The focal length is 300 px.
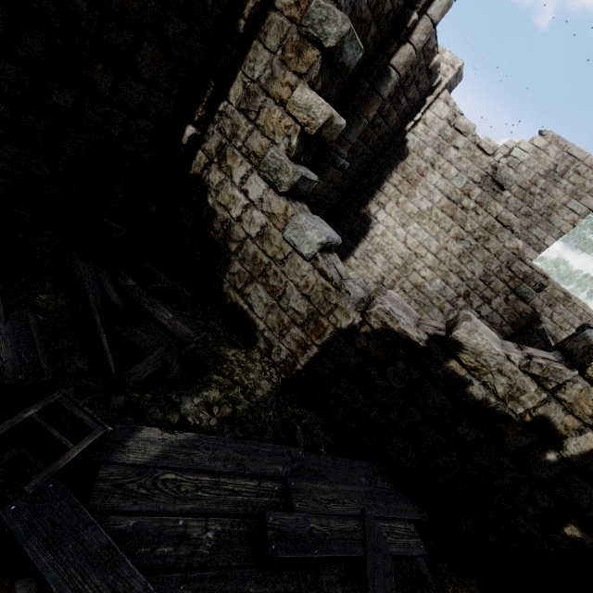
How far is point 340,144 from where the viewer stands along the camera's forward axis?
28.0 feet

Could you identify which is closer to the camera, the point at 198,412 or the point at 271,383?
the point at 198,412

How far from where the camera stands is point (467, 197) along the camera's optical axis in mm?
11453

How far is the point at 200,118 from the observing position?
503 cm

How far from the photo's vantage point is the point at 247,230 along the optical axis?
5195 mm

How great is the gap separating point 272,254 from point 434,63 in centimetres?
966

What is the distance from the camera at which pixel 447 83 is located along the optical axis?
1117 centimetres

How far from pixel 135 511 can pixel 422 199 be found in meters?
13.0

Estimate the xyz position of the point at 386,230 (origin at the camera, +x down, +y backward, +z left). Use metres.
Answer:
(-2.89, -12.95, -3.94)

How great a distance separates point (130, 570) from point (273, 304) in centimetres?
364

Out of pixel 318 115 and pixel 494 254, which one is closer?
pixel 318 115

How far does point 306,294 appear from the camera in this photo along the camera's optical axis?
16.0 feet

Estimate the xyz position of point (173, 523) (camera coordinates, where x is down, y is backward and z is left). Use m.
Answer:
(2.01, -2.63, 1.09)

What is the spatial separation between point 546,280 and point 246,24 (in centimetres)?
1749

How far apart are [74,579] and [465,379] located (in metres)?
4.39

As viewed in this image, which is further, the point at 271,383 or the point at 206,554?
the point at 271,383

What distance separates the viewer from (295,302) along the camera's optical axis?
4.99 metres

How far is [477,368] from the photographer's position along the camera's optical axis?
3.91 meters

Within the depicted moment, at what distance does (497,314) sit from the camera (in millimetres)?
11672

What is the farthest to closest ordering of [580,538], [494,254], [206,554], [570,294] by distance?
[570,294] > [494,254] > [580,538] > [206,554]

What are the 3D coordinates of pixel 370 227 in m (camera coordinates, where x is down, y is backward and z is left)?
(-3.09, -13.26, -3.29)

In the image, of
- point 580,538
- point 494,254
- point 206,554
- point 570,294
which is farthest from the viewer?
point 570,294

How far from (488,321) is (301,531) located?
38.3ft
